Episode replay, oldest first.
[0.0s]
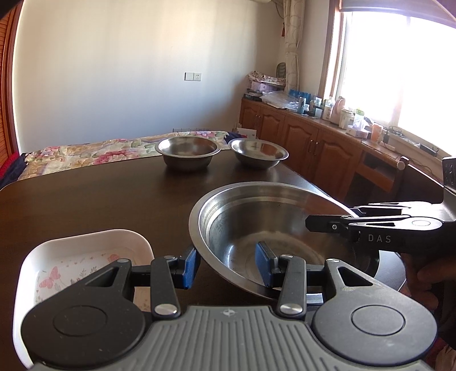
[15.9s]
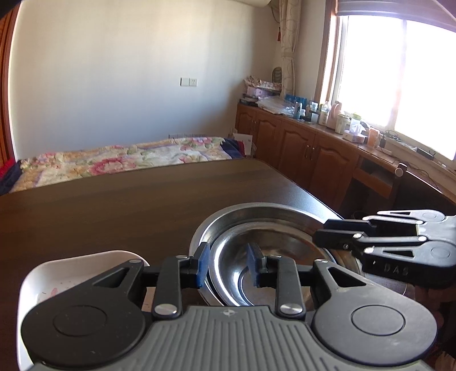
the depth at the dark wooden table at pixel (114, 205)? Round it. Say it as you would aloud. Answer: Thirty-one centimetres
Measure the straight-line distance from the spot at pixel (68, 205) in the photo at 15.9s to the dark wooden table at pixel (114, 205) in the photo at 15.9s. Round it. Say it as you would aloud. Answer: Nine centimetres
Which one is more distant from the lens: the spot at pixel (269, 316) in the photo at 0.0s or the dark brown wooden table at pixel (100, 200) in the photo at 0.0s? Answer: The dark brown wooden table at pixel (100, 200) in the photo at 0.0s
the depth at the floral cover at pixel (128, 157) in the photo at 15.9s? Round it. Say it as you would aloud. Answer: One hundred fourteen centimetres
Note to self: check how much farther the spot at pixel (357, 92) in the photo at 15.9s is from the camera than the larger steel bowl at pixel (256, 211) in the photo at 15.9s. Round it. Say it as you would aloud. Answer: One hundred twenty-three centimetres
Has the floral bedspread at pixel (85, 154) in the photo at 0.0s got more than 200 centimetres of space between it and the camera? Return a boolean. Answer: False
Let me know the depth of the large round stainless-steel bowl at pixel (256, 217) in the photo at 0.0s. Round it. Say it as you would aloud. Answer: Twenty-two centimetres
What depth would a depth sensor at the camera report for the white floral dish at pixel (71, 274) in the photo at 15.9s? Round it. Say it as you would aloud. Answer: Seventeen centimetres
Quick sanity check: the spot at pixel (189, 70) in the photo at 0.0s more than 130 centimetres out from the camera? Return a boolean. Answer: True
